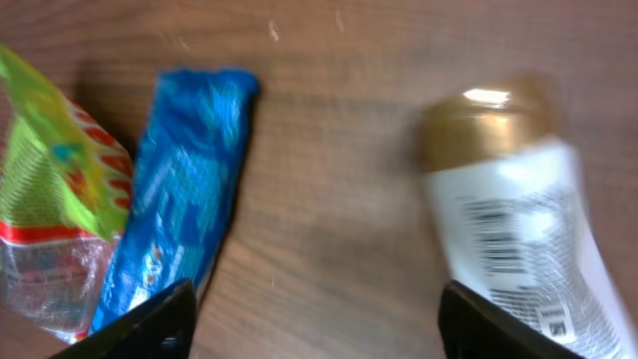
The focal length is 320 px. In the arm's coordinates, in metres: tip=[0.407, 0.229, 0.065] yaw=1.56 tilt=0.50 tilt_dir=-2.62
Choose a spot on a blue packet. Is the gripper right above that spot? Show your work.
Blue packet: pixel (191, 153)
Spot straight below the gripper: (355, 245)
Offset right in the image ≈ -0.076 m
Offset up in the image ≈ 0.046 m
Image right, in the arm's axes = (cos(yaw), sin(yaw)) = (cos(1.56), sin(1.56)) = (0.011, 1.000)
Image up, in the arm's axes = (-sin(yaw), cos(yaw)) = (-1.000, 0.011)
Move = offset right * image right + offset up * image up = -0.076 * (0.011, 1.000) + 0.046 * (-1.000, 0.011) = (-0.047, -0.075) m
Target = tip + move = (0.407, 0.229) + (-0.047, -0.075) = (0.360, 0.154) m
Distance to move = sqrt((-0.047)^2 + (-0.075)^2) = 0.089 m
Lined up (within 0.02 m)? 0.089 >= 0.02, so no
